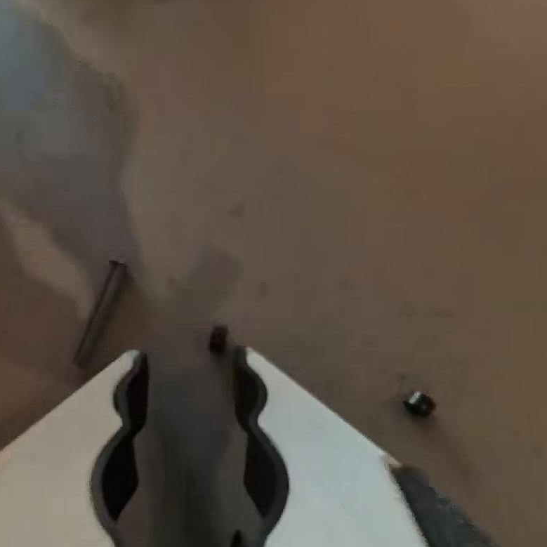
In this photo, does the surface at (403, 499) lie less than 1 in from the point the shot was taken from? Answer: Nope
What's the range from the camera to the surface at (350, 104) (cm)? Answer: The depth is 18.9 cm.
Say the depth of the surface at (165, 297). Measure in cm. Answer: Close to 16.4 cm.
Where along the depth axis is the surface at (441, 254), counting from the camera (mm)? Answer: About 172 mm from the camera.
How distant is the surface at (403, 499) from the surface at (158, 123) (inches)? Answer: Around 5.5 in.
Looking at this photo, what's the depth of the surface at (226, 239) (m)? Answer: Somewhere near 0.172 m.
